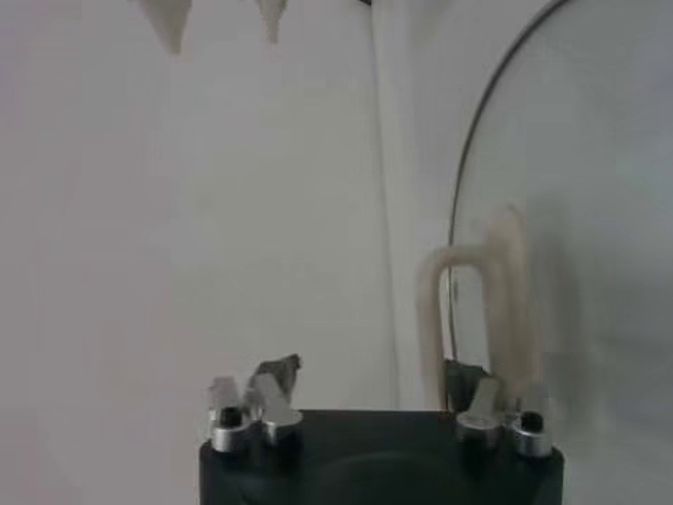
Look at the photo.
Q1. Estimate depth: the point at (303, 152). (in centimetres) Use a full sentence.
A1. The distance between the lens and the point at (303, 152) is 56.7 centimeters.

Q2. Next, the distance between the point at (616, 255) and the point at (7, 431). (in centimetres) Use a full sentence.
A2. The estimated distance from the point at (7, 431) to the point at (616, 255) is 64.9 centimeters.

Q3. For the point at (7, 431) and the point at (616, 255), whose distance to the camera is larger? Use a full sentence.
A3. From the camera's viewpoint, the farther of the point at (7, 431) and the point at (616, 255) is the point at (7, 431).

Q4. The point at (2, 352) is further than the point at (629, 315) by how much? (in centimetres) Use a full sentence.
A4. From the camera, the point at (2, 352) is more distant than the point at (629, 315) by 37.3 centimeters.

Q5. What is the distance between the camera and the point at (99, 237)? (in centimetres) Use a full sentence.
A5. The estimated depth of the point at (99, 237) from the camera is 55.4 centimeters.

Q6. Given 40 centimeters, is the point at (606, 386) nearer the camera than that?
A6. Yes.

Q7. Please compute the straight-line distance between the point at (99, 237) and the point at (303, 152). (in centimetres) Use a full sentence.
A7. The real-world distance between the point at (99, 237) and the point at (303, 152) is approximately 26.5 centimeters.

